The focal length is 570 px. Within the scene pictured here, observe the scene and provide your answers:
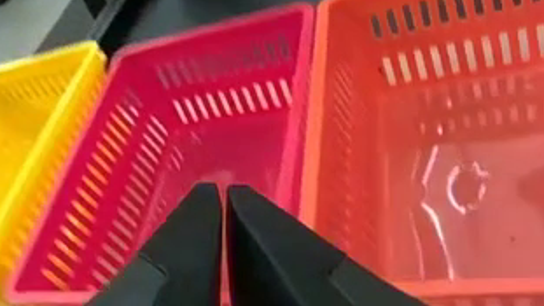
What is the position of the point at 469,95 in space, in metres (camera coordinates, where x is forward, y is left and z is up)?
(0.275, -0.088, 0.027)

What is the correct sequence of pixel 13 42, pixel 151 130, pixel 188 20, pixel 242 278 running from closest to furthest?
pixel 242 278 → pixel 151 130 → pixel 188 20 → pixel 13 42

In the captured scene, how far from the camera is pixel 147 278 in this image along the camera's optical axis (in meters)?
0.07

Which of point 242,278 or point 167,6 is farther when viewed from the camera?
point 167,6

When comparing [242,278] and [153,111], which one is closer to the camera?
[242,278]

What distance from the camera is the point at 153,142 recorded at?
0.31m

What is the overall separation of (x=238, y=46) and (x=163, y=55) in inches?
1.65

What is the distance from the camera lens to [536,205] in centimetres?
22.8

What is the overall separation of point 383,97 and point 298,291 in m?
0.23

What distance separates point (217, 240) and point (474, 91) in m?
0.22

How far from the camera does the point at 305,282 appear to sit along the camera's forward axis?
7.0 cm

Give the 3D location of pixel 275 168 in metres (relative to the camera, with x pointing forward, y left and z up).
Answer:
(0.285, 0.000, -0.007)

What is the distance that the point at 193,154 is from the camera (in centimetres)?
31.8

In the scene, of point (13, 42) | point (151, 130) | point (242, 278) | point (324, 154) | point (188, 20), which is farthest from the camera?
point (13, 42)

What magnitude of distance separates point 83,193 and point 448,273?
0.519ft

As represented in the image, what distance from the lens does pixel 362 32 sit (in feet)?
0.89

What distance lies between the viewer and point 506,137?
25.3 cm

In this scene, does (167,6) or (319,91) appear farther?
(167,6)

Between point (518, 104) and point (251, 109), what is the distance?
0.414 feet

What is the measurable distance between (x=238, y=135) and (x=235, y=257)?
222 millimetres

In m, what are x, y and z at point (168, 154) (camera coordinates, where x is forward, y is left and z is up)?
(0.321, 0.060, -0.001)

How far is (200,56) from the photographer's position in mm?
295

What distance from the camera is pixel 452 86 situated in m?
0.28
